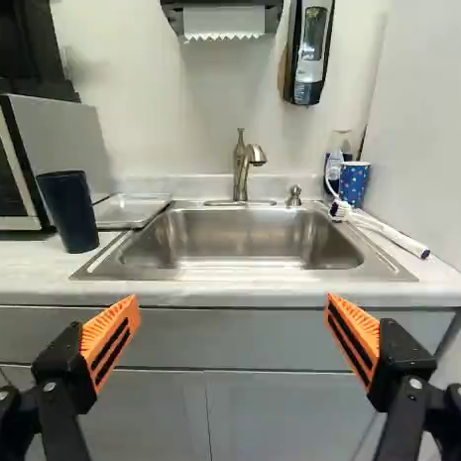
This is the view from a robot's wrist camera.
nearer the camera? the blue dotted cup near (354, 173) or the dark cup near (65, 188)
Pretty sure it's the dark cup.

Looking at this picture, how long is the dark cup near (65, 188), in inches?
Roughly 6.8 inches.

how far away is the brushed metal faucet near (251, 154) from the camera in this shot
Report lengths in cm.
Roughly 61.7 centimetres.

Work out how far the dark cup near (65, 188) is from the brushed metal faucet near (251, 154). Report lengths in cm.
It comes to 42.9 centimetres.

